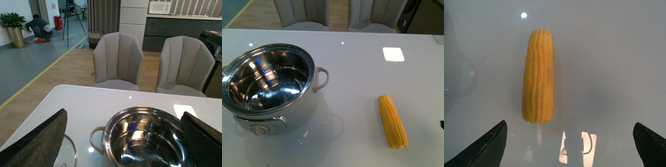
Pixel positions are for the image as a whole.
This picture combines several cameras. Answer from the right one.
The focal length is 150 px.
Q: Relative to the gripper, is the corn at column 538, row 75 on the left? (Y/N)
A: Y
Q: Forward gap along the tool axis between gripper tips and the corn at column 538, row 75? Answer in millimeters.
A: 137
